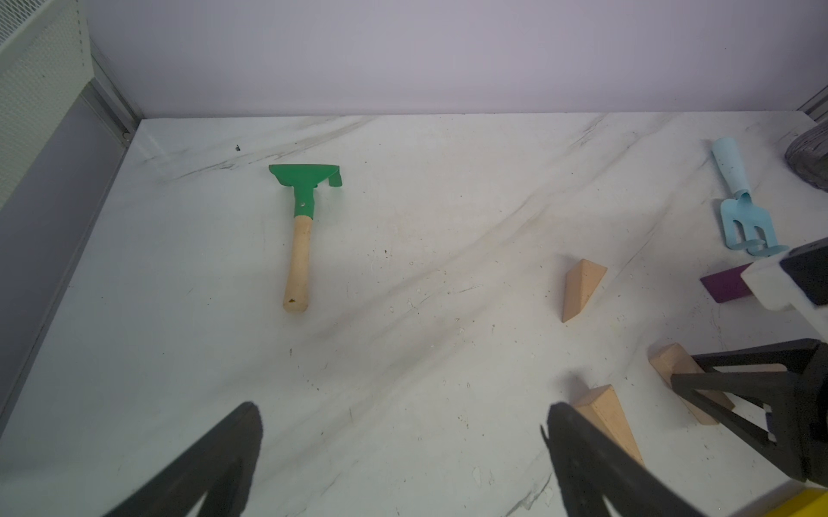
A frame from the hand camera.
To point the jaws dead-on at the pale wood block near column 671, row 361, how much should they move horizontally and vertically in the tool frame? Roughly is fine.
10 inches to the right / 4 inches down
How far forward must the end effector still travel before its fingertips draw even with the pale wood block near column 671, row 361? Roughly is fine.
5 inches
